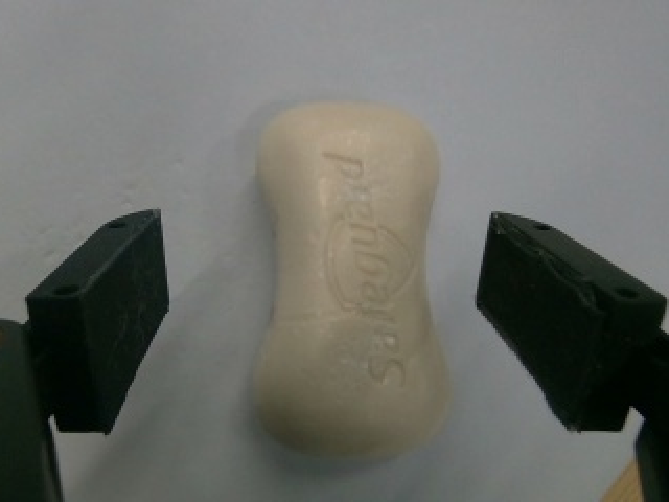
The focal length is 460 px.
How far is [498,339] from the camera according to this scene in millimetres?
148

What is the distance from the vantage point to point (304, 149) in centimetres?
11.5

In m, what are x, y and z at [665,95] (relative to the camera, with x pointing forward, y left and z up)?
(0.176, -0.120, 0.057)

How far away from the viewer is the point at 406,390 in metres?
0.11

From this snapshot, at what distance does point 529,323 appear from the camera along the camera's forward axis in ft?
0.30

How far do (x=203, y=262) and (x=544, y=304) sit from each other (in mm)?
91

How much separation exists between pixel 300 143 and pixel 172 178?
46 mm

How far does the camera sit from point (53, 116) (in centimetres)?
13.2

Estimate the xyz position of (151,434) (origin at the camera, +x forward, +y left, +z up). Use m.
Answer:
(0.123, 0.051, -0.051)

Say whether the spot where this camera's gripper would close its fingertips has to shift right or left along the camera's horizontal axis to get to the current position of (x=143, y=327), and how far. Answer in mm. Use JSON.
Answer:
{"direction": "left", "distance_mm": 34}

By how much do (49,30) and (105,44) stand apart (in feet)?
0.06

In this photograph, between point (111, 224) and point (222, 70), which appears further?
point (222, 70)

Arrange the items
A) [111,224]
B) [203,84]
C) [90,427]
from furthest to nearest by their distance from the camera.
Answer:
[203,84], [111,224], [90,427]

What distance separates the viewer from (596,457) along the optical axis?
0.485 feet

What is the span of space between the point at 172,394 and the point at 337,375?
5.2 cm

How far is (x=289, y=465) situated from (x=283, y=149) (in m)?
0.09

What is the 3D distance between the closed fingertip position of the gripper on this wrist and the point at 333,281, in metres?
0.01

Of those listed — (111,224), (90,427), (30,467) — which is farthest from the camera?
(111,224)

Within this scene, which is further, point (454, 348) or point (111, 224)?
point (454, 348)

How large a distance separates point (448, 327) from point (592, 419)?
2.60 inches

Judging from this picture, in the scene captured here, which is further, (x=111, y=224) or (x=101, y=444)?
(x=101, y=444)

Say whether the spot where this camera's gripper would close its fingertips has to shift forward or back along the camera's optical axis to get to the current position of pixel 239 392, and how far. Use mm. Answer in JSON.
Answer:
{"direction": "forward", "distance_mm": 22}

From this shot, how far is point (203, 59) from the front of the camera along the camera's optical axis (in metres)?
0.14

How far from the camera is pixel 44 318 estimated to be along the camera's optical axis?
6.6 centimetres

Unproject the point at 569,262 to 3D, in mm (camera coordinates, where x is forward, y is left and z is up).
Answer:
(84, -41, -2)

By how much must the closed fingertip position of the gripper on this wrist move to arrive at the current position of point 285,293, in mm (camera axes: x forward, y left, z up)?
(6, 8, -15)

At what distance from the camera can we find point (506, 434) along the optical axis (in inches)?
5.65
